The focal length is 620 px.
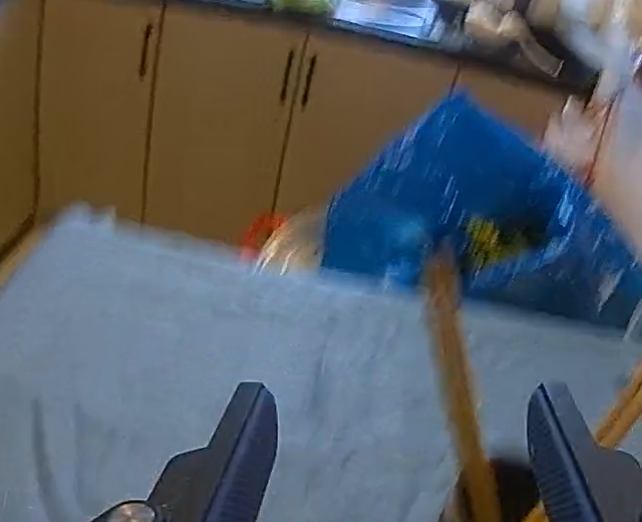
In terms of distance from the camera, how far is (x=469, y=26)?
4.685 ft

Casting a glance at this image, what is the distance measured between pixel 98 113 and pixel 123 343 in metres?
1.246

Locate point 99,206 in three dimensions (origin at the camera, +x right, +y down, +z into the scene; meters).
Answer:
(-0.642, -0.151, 1.700)

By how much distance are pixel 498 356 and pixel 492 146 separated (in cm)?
36.9

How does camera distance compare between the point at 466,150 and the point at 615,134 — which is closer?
the point at 466,150

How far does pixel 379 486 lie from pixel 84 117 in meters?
1.439

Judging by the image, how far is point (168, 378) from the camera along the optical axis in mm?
454

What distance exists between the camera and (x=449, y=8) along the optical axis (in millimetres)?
1717

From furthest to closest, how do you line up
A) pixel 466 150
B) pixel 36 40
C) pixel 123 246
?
pixel 36 40 → pixel 466 150 → pixel 123 246

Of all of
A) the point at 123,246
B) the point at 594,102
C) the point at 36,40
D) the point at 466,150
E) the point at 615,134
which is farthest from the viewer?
the point at 36,40

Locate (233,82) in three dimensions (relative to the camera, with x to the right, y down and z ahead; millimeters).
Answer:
(-222, -432, 1462)

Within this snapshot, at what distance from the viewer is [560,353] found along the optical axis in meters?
0.576

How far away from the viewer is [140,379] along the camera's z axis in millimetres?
446

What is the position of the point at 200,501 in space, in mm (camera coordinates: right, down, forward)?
(-17, 33, 79)

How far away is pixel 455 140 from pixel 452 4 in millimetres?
1173

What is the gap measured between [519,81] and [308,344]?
1105mm

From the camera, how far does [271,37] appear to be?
1.395 meters

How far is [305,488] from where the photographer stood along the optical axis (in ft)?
1.303

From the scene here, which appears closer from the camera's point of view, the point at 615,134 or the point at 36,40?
the point at 615,134

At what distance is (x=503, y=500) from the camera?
1.033 feet

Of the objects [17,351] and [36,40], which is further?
[36,40]

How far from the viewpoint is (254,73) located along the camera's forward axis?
1.445 metres

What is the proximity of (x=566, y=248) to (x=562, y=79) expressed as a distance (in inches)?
33.99
